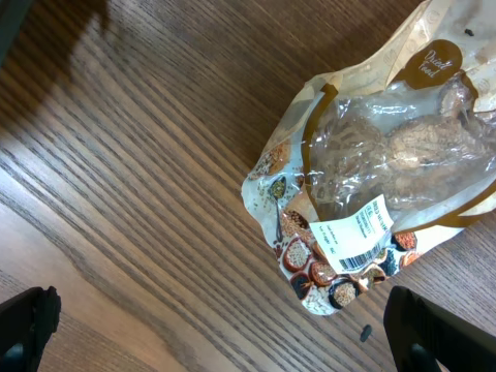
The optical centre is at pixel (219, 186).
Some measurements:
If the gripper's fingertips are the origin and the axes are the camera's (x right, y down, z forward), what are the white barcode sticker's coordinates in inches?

(2.7, -0.3, 3.0)

